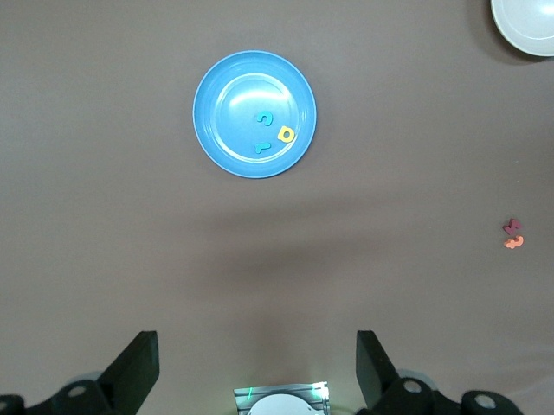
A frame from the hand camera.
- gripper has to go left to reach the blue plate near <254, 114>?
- Yes.
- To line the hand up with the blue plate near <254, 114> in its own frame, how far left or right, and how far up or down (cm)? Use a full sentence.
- To line the gripper up with the blue plate near <254, 114> in its own frame, it should move 3.1 centimetres to the left and 18.7 centimetres up.
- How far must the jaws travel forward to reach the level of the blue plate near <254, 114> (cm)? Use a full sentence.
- Projected onto the approach axis, the distance from the fingertips to the blue plate near <254, 114> comes to 40.5 centimetres.
